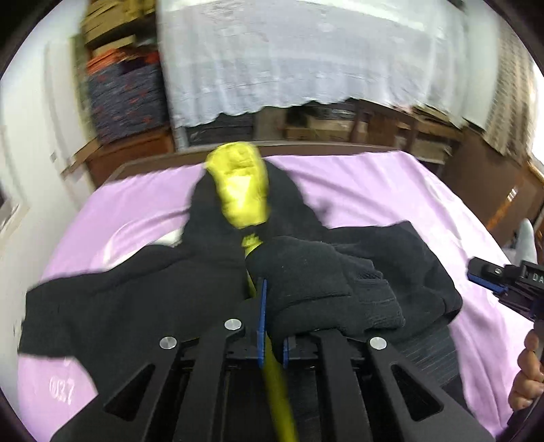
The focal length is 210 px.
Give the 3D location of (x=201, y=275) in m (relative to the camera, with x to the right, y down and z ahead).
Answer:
(-0.074, 0.046, 0.207)

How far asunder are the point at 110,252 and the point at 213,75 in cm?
86.5

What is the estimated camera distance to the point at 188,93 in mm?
748

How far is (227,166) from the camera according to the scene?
1.167 feet

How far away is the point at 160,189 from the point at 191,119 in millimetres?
688

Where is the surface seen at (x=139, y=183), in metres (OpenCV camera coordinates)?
(-0.284, -0.103, 0.374)

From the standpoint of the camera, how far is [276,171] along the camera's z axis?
1.114ft

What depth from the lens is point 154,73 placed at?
75.4 cm

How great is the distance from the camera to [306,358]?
0.066 meters

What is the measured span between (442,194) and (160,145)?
1.189m

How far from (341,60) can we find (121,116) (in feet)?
4.100

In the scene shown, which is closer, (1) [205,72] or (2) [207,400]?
(2) [207,400]

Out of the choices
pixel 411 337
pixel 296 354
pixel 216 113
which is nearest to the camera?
pixel 296 354

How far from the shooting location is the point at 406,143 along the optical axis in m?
0.675

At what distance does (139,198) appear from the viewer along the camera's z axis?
0.333 metres

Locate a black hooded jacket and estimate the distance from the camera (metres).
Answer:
(142, 299), 0.183 metres

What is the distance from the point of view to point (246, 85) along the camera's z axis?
2.544 feet

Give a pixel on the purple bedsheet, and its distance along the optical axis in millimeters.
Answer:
(390, 190), 353 millimeters

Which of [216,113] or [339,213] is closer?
[339,213]
